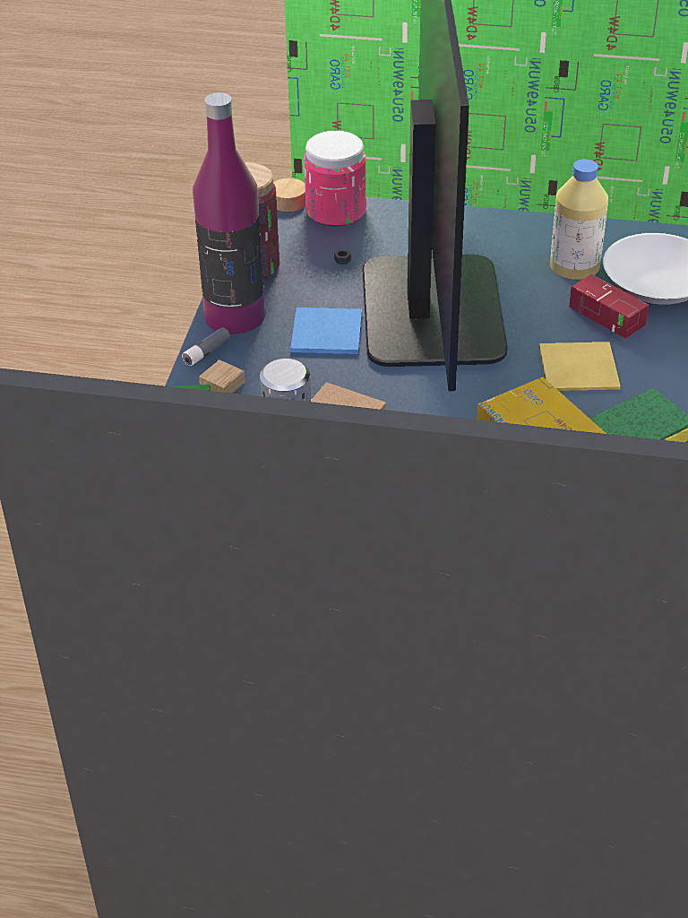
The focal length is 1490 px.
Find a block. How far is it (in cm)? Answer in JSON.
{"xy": [223, 377], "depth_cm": 175.1}
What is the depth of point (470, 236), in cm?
199.6
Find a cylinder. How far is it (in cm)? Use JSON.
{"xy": [290, 194], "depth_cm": 203.6}
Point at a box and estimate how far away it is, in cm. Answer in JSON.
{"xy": [608, 306], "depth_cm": 182.3}
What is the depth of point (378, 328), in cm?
183.3
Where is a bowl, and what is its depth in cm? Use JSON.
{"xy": [649, 267], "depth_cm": 193.0}
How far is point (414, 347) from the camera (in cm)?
180.5
